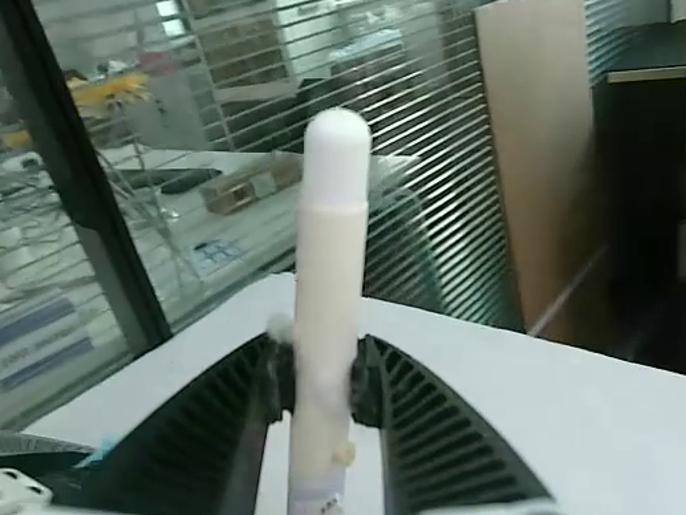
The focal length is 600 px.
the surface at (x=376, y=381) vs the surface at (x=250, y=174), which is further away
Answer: surface at (x=250, y=174)
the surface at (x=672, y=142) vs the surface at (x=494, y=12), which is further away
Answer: surface at (x=672, y=142)
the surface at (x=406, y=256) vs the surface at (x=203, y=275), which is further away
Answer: surface at (x=406, y=256)
